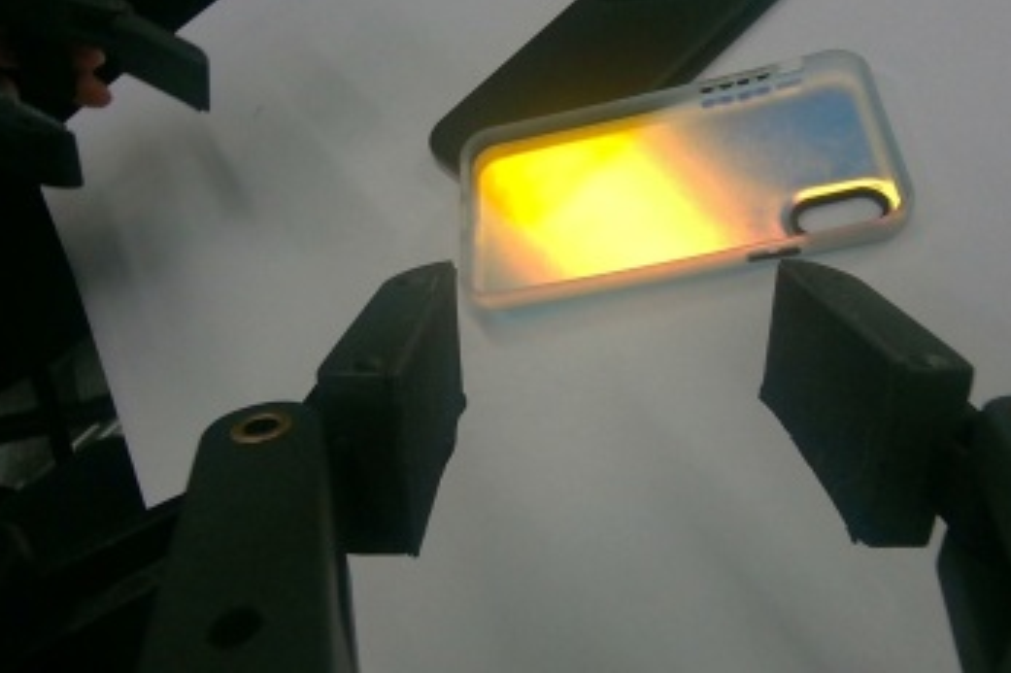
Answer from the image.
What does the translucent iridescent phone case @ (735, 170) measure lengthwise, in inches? 6.1
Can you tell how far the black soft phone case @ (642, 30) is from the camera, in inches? 10.3
